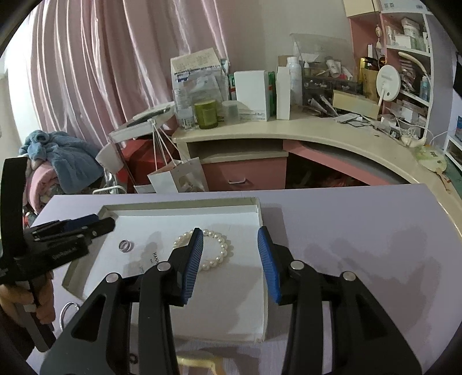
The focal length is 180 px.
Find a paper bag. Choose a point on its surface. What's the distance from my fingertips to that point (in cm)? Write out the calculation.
Where the fingertips would meet: at (232, 236), depth: about 12.9 cm
Paper bag: at (178, 176), depth: about 57.7 cm
Ahead = object depth - fingertip depth = 57.7 - 12.9 = 44.8 cm
Right of the fingertips: about -17.4 cm
Down from the fingertips: about -7.4 cm
Total distance = sqrt(ahead^2 + right^2 + down^2) = sqrt(44.8^2 + (-17.4)^2 + (-7.4)^2) = 48.6 cm
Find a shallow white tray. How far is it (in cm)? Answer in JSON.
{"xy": [227, 307], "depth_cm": 16.0}
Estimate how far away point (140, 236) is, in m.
0.25
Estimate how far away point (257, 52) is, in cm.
68.9
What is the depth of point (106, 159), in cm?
53.4
